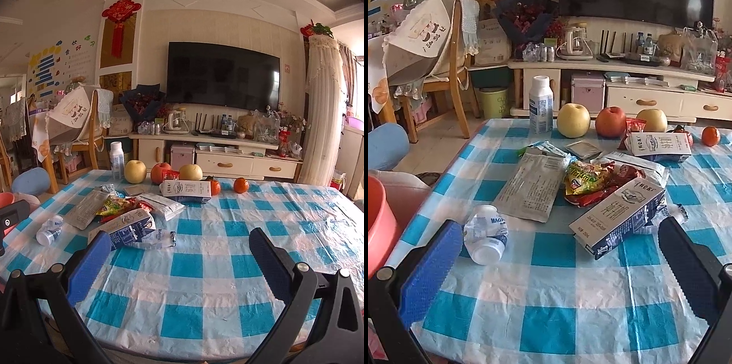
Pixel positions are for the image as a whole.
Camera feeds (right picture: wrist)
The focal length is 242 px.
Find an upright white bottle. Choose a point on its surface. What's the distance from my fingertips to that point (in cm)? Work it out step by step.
Where the fingertips would meet: pixel (561, 216), depth ≈ 13.1 cm
Upright white bottle: pixel (540, 104), depth ≈ 55.1 cm
Ahead = object depth − fingertip depth = 55.1 − 13.1 = 42.0 cm
Right of the fingertips ≈ -4.9 cm
Down from the fingertips ≈ -14.9 cm
Straight-line distance = √(ahead² + right² + down²) = √(42.0² + (-4.9)² + (-14.9)²) = 44.8 cm
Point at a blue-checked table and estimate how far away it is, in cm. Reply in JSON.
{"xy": [560, 290], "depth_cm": 24.6}
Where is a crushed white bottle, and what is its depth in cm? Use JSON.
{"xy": [485, 232], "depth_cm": 29.8}
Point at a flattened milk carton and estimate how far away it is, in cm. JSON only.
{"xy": [618, 213], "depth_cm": 29.4}
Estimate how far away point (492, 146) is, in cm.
53.3
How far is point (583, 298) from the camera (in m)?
0.237
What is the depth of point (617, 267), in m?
0.274
